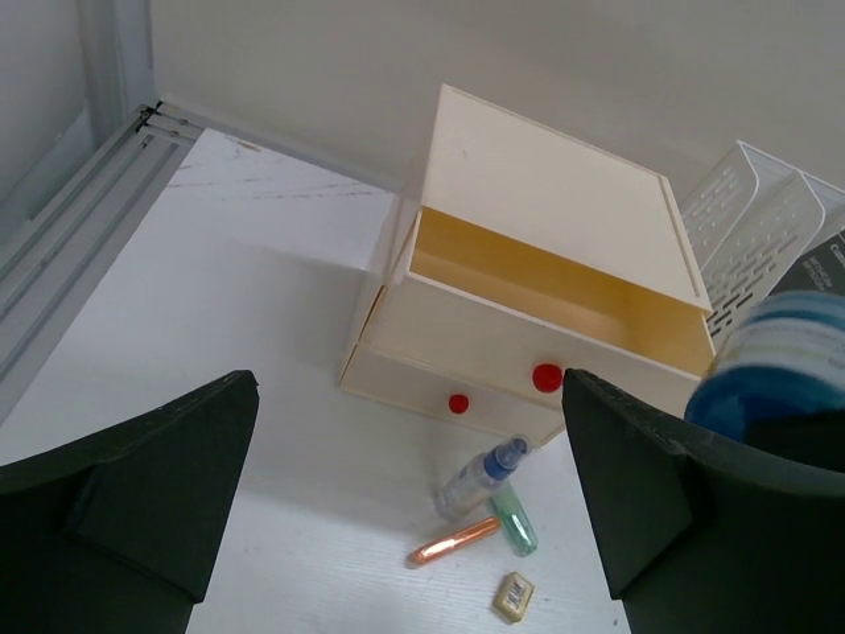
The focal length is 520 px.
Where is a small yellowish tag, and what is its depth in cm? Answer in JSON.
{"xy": [512, 597], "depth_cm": 43.2}
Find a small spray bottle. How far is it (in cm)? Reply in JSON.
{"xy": [475, 484], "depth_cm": 40.9}
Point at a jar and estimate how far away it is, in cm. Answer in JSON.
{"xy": [778, 362], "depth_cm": 18.6}
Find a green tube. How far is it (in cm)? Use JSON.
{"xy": [512, 519], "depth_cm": 47.5}
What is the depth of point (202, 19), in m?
0.593
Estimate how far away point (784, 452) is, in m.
0.178
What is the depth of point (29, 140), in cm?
58.7
